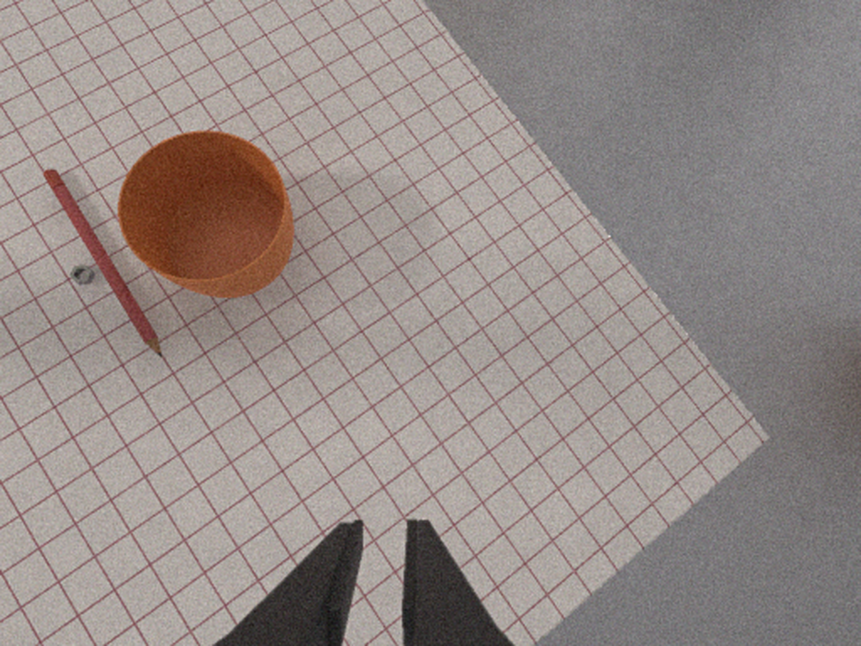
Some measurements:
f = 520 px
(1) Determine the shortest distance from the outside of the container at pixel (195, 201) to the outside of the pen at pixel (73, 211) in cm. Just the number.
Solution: 2.5
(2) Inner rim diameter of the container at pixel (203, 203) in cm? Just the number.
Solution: 7.7
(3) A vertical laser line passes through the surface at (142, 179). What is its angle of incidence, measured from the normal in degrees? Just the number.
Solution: 89
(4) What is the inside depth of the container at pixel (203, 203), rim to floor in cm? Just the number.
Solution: 4.5
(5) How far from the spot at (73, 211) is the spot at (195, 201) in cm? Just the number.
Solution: 6.5
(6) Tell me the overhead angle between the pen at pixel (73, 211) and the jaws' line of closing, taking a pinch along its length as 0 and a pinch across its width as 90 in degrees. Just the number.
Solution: 57
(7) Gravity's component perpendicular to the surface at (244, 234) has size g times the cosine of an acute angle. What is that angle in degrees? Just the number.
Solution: 0
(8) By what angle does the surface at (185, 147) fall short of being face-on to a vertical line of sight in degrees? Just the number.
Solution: 89
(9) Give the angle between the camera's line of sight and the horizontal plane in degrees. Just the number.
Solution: 77
